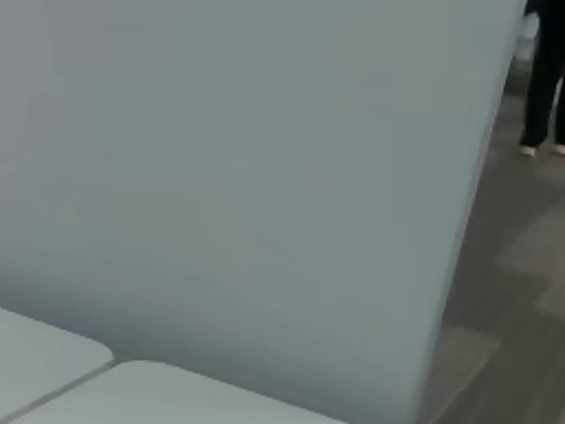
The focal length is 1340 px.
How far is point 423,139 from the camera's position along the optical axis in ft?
2.847

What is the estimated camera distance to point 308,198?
89.8cm

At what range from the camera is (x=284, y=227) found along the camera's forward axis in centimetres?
90.7

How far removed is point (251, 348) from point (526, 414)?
2.117m

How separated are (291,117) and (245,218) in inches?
3.03

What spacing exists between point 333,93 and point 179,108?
109 mm

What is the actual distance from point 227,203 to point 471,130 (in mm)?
173

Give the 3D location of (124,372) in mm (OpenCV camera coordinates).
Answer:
(-104, 105, 868)

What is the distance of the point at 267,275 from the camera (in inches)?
36.11

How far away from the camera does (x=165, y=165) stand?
0.925 m

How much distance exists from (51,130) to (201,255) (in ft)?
0.455

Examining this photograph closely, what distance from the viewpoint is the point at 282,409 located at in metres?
0.860

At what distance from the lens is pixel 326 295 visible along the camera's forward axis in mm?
907

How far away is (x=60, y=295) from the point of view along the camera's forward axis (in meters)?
0.969

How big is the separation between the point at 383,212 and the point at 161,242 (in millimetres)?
161

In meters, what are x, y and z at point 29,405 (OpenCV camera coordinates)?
(-0.150, 0.115, 0.786)

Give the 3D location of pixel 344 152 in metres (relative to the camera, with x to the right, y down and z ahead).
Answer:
(0.040, -0.039, 0.885)

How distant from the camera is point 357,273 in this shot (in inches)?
35.35
